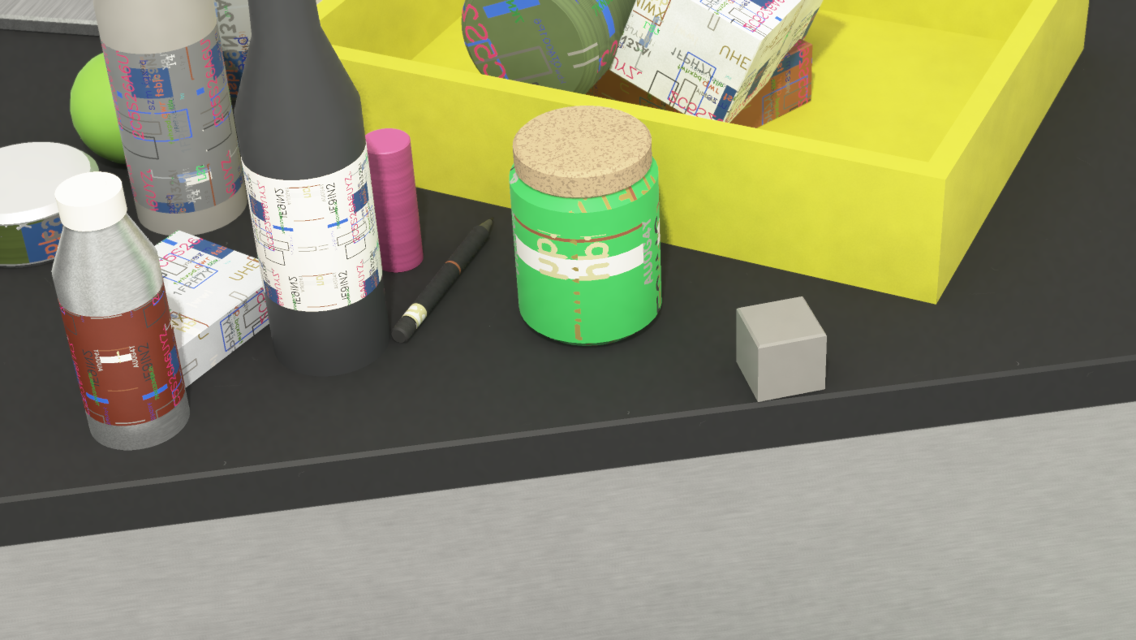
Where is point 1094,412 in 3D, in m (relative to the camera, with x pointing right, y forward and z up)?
(0.555, 2.052, -0.097)

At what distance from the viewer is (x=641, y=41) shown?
1076mm

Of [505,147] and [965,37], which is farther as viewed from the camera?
[965,37]

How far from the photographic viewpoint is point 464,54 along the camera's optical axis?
1.246 metres

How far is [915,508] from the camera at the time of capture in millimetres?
1942

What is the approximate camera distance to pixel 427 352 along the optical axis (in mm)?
989

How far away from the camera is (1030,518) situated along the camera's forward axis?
1.921 m

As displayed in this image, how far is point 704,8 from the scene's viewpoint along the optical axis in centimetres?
104.7

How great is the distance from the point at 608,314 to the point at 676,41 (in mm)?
182

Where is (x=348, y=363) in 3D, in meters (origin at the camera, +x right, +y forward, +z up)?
(-0.110, 0.975, -0.022)

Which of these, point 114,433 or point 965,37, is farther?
point 965,37

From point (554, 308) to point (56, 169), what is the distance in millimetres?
313

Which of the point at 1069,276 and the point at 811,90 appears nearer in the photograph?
the point at 1069,276

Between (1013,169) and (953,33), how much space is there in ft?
0.534

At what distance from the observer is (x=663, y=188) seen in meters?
1.040

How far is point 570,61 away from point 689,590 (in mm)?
900

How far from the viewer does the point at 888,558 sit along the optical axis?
1885 millimetres
